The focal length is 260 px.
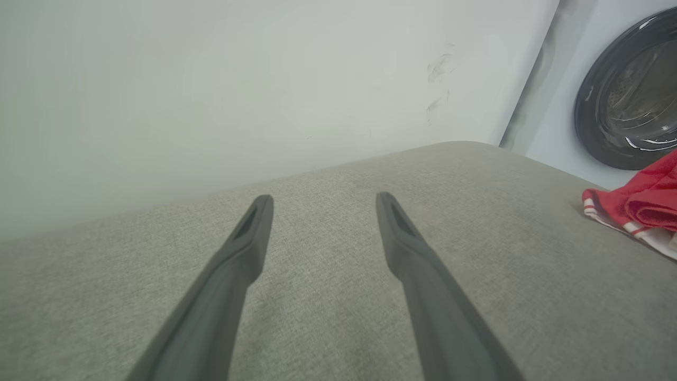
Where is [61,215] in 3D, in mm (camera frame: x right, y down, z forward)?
(-382, 49, 338)

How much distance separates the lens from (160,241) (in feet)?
0.663

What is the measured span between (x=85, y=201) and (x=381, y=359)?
438mm

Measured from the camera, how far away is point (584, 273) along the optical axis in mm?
203

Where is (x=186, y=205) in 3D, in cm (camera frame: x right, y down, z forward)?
(-15.0, 2.5, 25.5)

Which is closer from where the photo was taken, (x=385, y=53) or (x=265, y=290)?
(x=265, y=290)

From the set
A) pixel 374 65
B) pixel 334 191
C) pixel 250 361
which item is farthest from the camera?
pixel 374 65

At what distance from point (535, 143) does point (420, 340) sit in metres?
1.088

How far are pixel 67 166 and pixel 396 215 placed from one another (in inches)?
17.29

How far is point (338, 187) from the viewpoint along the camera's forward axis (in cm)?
29.8

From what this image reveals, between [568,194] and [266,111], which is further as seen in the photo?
[266,111]

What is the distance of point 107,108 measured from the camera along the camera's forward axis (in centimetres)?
32.0

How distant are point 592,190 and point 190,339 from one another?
402mm

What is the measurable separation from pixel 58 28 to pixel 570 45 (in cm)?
112.8

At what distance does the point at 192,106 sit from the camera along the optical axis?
37.4 centimetres

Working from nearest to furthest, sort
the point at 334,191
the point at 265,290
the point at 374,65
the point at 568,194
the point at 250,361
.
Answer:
the point at 250,361 < the point at 265,290 < the point at 334,191 < the point at 568,194 < the point at 374,65

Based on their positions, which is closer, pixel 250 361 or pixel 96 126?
pixel 250 361

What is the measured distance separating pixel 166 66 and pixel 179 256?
0.278 meters

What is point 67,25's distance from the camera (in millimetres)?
267

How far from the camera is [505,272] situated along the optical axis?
19.6cm

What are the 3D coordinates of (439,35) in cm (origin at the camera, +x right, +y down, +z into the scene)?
(22.9, -32.8, 58.0)

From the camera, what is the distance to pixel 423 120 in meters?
0.682

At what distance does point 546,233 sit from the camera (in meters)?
0.246
